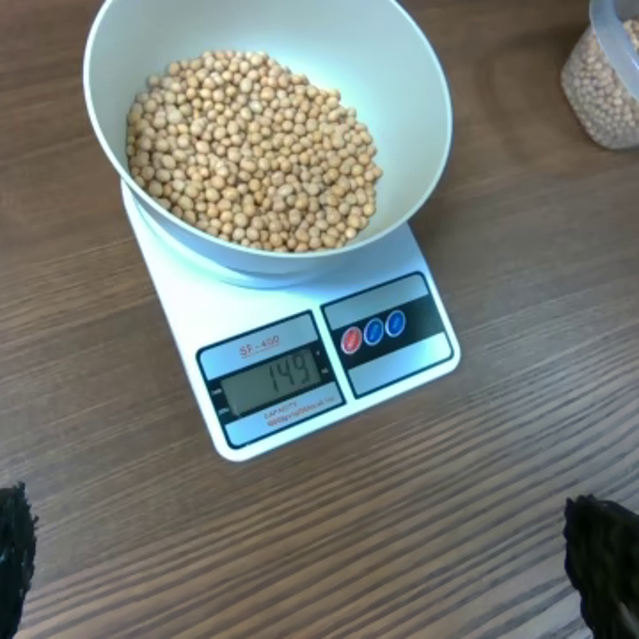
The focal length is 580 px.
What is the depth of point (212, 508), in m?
0.301
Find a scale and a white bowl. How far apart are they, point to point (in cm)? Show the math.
Scale: at (306, 345), depth ≈ 31.6 cm
White bowl: at (354, 43), depth ≈ 31.3 cm
Difference across the image ≈ 16.7 cm
Depth difference = 31.6 - 31.3 = 0.3 cm
Straight-line distance = √(difference across the image² + depth difference²) = √(16.7² + 0.3²) = 16.7 cm
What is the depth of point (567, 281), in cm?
38.9
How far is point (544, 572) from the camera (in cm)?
33.0
